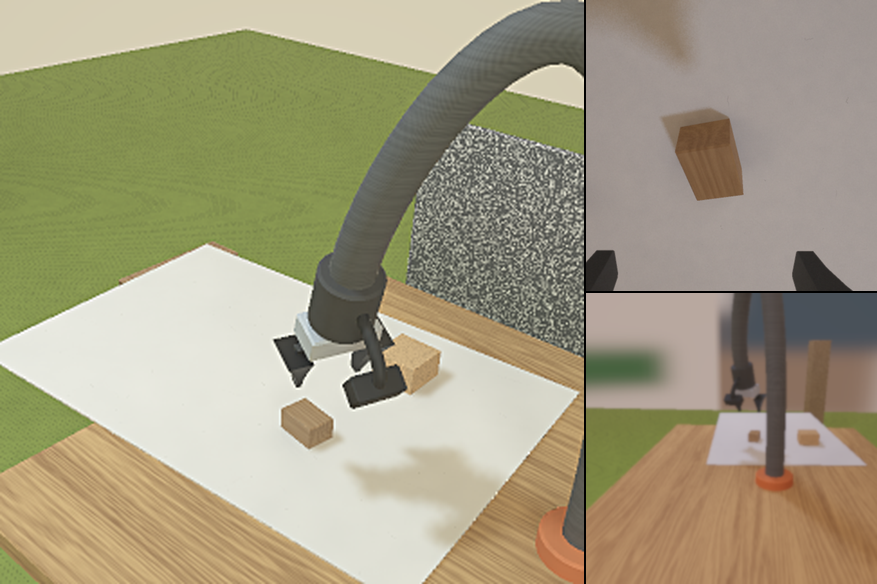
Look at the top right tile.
From this vantage point, how far off is the block at (710, 159), in millimeters? A rough figure will do.
168 millimeters.
whats closer to the camera the spot at pixel (781, 102) or the spot at pixel (615, 9)
The spot at pixel (615, 9).
The spot at pixel (781, 102) from the block at (710, 159), distance, in millimeters? A rough figure will do.
61 millimeters.
For the log: distance between the spot at pixel (717, 67) and the spot at pixel (681, 208), in millimeters? A rough figure will do.
148 millimeters.
Tell me the distance from the viewpoint to the spot at pixel (772, 123). (in millimeters) A rough figure will do.
186 millimeters.
Work out how far the spot at pixel (615, 9) is from the spot at pixel (671, 223). (in millimeters) A rough figure will do.
203 millimeters.
Please tell me whether the spot at pixel (717, 67) or the spot at pixel (671, 223) is farther from the camera.
The spot at pixel (671, 223).
nearer the camera? the spot at pixel (827, 81) or the spot at pixel (681, 208)
The spot at pixel (827, 81).
